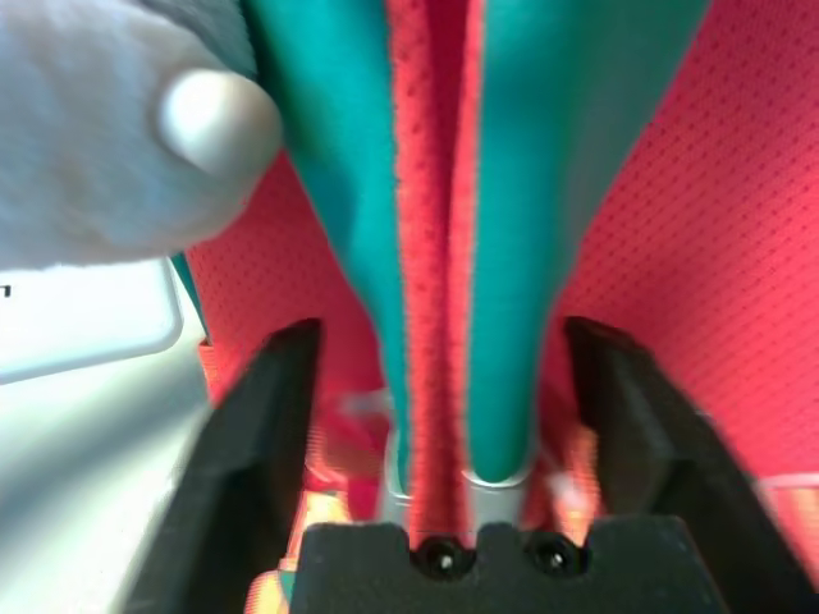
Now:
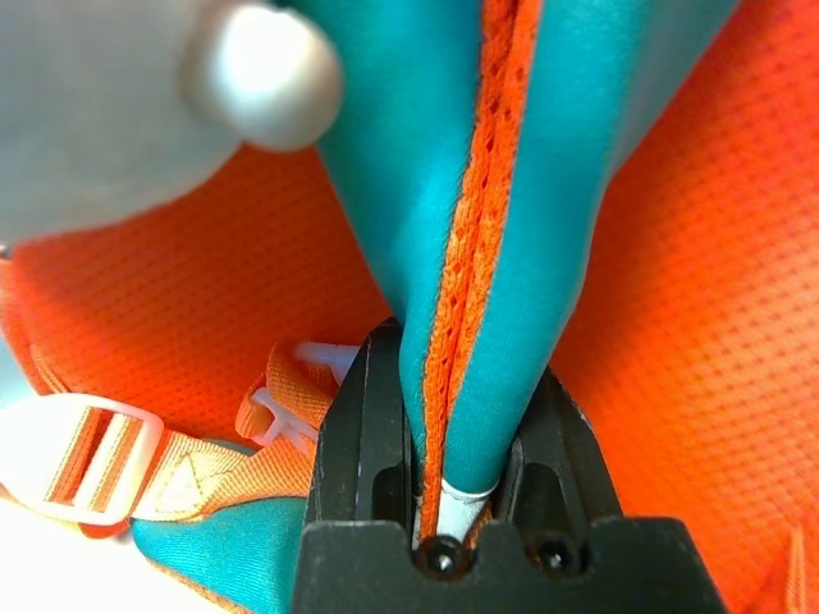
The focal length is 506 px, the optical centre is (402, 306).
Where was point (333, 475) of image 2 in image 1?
moved
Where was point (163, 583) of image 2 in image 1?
out of view
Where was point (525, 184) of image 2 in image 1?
moved
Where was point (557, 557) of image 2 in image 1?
on the gripper
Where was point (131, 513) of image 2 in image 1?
out of view
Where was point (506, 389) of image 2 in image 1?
moved
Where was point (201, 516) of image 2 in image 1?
out of view
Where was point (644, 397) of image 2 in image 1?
out of view
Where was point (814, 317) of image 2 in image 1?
out of view
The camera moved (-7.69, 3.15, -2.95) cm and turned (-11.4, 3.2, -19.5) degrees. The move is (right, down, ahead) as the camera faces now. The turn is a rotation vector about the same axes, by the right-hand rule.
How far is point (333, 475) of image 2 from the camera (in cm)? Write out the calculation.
Same point in image 1: it moved, so can't triangulate
Depth ~ 7.7 cm
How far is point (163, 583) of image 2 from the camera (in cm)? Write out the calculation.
Same point in image 1: out of view, so can't triangulate
Depth ~ 17.2 cm
